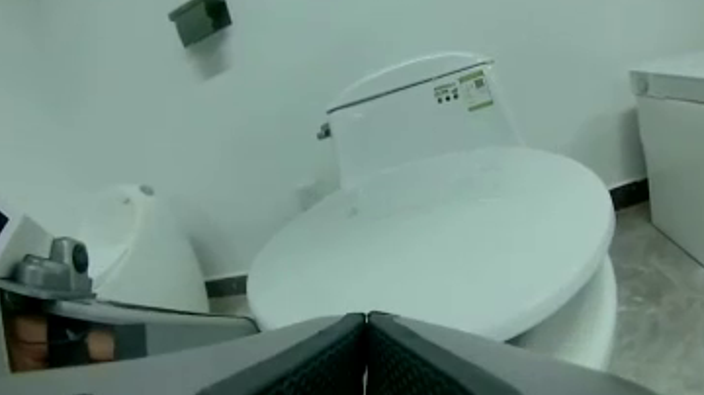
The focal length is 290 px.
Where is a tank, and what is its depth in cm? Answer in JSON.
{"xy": [417, 118], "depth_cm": 59.3}
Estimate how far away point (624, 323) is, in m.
0.486
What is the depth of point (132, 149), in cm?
110.0
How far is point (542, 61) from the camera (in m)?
0.819
